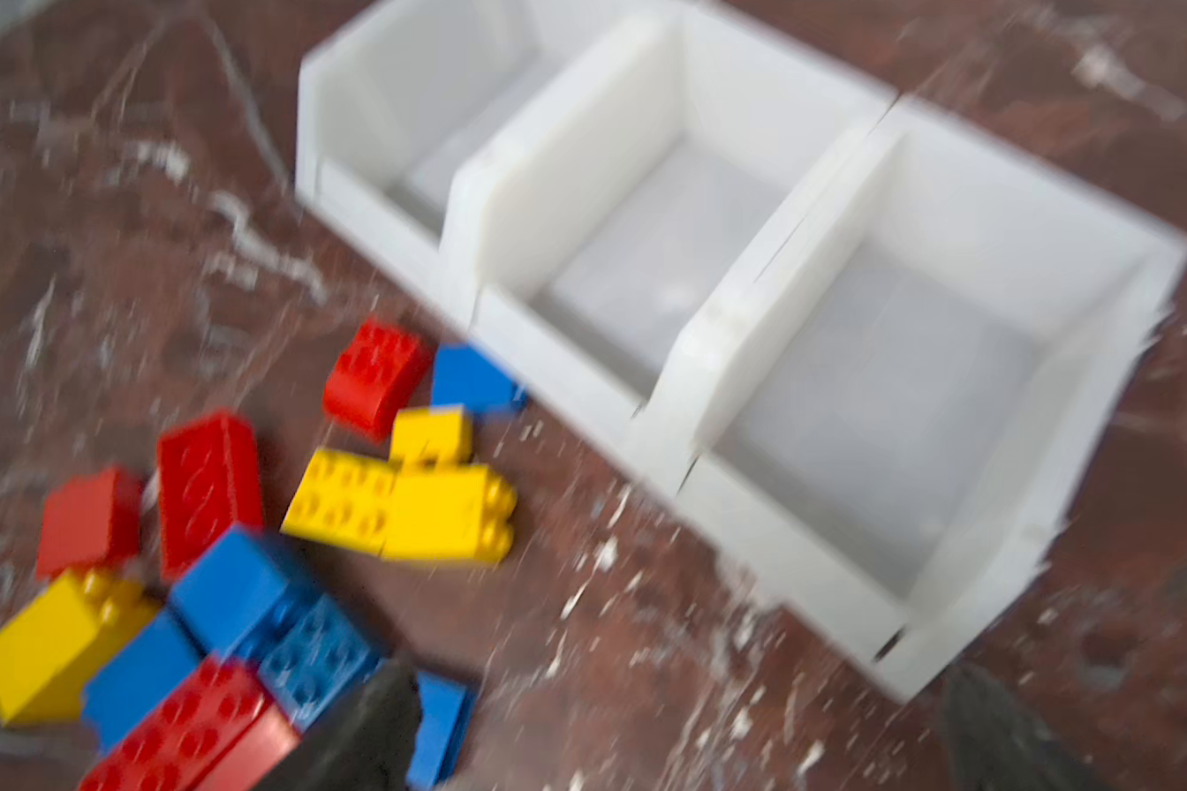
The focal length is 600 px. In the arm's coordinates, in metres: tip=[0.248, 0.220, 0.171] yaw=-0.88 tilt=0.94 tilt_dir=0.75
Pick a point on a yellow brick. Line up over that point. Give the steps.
Yellow brick: pixel (66, 636)
Where the gripper would land: (698, 679)
Offset right in the picture: about -0.247 m
Offset up in the picture: about 0.016 m
Picture right, in the arm's axes = (cos(yaw), sin(yaw)) = (cos(-0.88), sin(-0.88)) = (0.637, -0.771)
Picture up, in the arm's axes = (-sin(yaw), cos(yaw)) = (0.771, 0.637)
Move = offset right * picture right + offset up * picture up = -0.247 * (0.637, -0.771) + 0.016 * (0.771, 0.637) = (-0.145, 0.201) m
Goal = tip + move = (0.248, 0.220) + (-0.145, 0.201) = (0.103, 0.421) m
Length of the move = sqrt((-0.145)^2 + 0.201^2) = 0.248 m
Already lined up (within 0.02 m)? 0.248 >= 0.02, so no
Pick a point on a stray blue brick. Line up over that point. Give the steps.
Stray blue brick: pixel (472, 385)
Where the gripper would land: (698, 679)
Offset right in the picture: about -0.104 m
Offset up in the picture: about 0.118 m
Picture right, in the arm's axes = (cos(yaw), sin(yaw)) = (cos(-0.88), sin(-0.88)) = (0.637, -0.771)
Picture up, in the arm's axes = (-sin(yaw), cos(yaw)) = (0.771, 0.637)
Move = offset right * picture right + offset up * picture up = -0.104 * (0.637, -0.771) + 0.118 * (0.771, 0.637) = (0.025, 0.155) m
Goal = tip + move = (0.248, 0.220) + (0.025, 0.155) = (0.273, 0.375) m
Length of the move = sqrt(0.025^2 + 0.155^2) = 0.157 m
Already lined up (within 0.02 m)? 0.157 >= 0.02, so no
